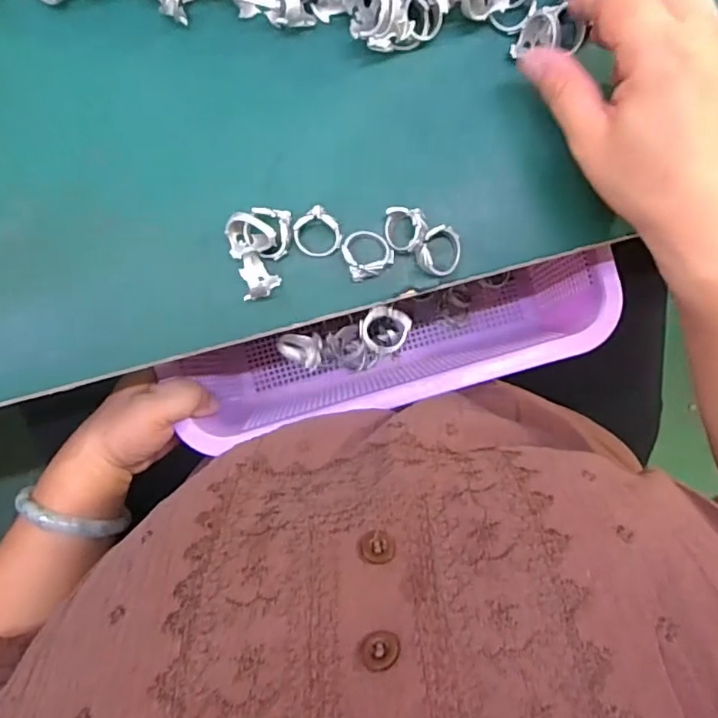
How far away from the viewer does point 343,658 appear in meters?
0.186

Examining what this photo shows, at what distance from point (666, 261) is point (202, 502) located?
0.763ft

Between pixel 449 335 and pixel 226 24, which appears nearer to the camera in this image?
pixel 226 24

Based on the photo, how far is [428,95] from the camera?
0.968 ft

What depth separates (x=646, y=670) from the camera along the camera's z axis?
0.171 metres

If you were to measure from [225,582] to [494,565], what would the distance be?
9.6cm

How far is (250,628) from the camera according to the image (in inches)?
7.44

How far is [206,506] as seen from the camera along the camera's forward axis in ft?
0.771

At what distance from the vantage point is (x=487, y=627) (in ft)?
0.599

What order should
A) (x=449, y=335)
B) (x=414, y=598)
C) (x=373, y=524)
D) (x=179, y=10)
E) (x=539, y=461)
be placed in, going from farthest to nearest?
(x=449, y=335) → (x=179, y=10) → (x=539, y=461) → (x=373, y=524) → (x=414, y=598)

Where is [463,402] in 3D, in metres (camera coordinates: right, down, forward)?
(0.058, 0.024, 0.309)

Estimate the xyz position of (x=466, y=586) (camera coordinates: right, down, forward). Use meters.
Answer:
(0.037, 0.079, 0.193)

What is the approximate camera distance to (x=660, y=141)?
0.749ft

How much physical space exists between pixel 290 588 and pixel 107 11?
0.287 meters

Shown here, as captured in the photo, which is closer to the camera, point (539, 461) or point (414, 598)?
point (414, 598)

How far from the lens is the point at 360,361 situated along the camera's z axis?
1.395 ft

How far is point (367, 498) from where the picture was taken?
0.225 m

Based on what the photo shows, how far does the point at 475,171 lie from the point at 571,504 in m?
0.179

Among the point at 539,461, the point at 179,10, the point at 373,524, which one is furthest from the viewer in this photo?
the point at 179,10

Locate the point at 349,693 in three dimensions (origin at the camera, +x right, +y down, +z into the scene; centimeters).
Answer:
(-0.3, 10.6, 17.7)

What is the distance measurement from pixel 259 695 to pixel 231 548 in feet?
0.176

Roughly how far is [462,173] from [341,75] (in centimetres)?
8.0

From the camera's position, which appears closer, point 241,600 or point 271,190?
point 241,600
